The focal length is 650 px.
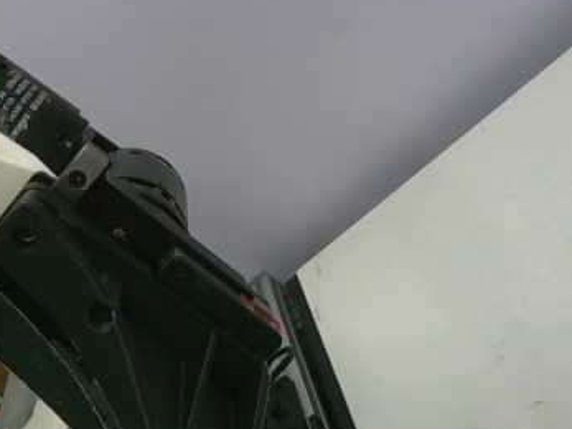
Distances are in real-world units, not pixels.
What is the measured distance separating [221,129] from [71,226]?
1.673 feet

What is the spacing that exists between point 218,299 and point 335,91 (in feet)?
1.643

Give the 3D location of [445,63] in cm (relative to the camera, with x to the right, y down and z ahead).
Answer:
(15.8, -15.0, 67.5)

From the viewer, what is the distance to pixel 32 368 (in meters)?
0.173

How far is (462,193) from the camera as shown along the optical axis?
0.627 metres

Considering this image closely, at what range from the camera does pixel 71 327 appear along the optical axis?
166 millimetres

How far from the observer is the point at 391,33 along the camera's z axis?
647mm

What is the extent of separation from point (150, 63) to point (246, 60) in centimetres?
9.3

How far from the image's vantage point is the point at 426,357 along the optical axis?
0.546 m

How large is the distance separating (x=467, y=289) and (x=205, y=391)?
0.419 m

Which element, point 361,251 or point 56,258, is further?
point 361,251

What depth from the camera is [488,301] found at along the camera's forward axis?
53.9 cm

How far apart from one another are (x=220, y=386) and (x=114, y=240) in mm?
53

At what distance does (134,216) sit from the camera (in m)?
0.193

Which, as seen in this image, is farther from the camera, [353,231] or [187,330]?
[353,231]

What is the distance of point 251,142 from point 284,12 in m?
0.139

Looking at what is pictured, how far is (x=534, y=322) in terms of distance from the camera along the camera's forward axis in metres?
0.500

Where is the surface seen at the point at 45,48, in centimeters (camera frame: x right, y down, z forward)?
(-22.8, -15.7, 59.8)

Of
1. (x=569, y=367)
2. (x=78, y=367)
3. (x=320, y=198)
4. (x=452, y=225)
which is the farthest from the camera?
(x=320, y=198)

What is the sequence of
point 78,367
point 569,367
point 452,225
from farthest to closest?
1. point 452,225
2. point 569,367
3. point 78,367

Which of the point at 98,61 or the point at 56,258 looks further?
the point at 98,61

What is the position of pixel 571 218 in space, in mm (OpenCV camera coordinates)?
(221, 4, 532)

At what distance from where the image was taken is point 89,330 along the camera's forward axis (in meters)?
0.165
